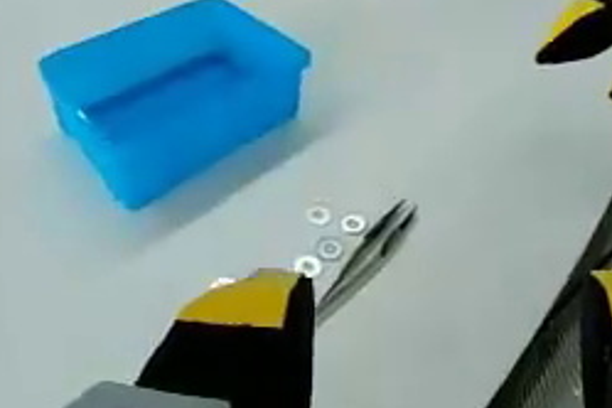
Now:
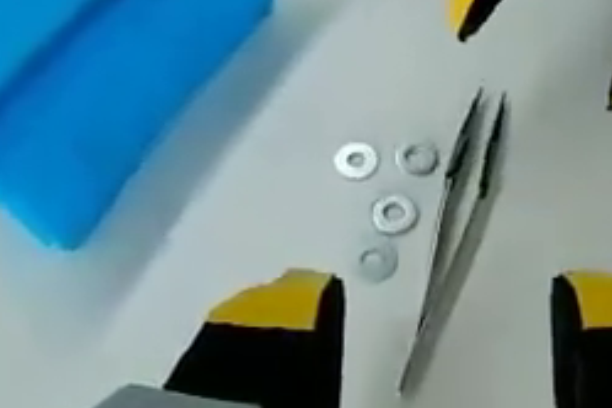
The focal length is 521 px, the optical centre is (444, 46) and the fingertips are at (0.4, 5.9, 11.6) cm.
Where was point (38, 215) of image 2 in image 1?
[127, 182]
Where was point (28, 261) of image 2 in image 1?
[99, 208]
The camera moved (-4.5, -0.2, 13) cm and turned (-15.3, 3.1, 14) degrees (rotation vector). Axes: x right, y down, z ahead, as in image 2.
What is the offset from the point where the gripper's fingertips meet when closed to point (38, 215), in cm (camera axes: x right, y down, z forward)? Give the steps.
In image 1: (127, 182)
Lens distortion: too large to triangulate
Estimated depth ≈ 12.4 cm
Right of the camera ≈ -13.2 cm
Down from the camera ≈ 5.5 cm
From the fingertips = (right, down, depth) − fingertips = (-13.2, 5.5, 12.4) − (0.4, 5.9, 11.6) = (-13.6, -0.4, 0.8) cm
Would the fingertips close on that exact spot? no
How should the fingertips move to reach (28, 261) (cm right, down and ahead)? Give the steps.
In image 1: (99, 208)
Lens distortion: too large to triangulate
Estimated depth ≈ 13.6 cm
Right of the camera ≈ -15.7 cm
Down from the camera ≈ 8.1 cm
From the fingertips = (right, down, depth) − fingertips = (-15.7, 8.1, 13.6) − (0.4, 5.9, 11.6) = (-16.1, 2.2, 2.0) cm
Would the fingertips close on that exact spot? no
